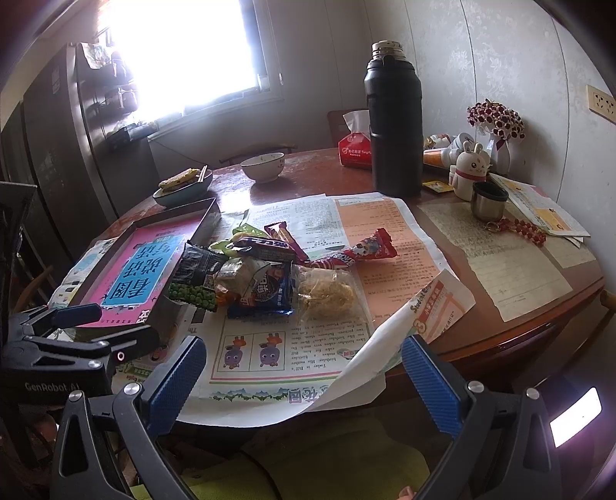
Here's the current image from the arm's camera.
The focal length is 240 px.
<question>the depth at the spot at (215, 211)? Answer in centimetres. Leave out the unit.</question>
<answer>40</answer>
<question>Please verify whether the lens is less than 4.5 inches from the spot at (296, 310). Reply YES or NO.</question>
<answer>NO</answer>
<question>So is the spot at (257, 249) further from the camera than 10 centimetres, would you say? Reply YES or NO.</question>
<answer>YES</answer>
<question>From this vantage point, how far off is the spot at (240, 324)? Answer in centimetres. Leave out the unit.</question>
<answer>22</answer>
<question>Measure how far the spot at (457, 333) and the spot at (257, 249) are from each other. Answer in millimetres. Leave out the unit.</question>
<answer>209</answer>
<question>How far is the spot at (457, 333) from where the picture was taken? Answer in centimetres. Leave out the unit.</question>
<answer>18</answer>
